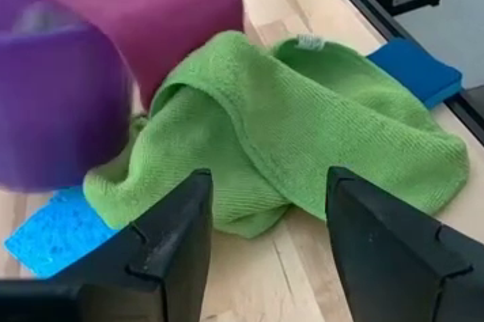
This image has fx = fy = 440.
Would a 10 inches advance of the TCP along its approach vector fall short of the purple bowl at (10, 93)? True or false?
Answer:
False.
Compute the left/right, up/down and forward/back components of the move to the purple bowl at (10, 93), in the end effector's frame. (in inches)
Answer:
left: 5.4; down: 0.8; forward: 5.5
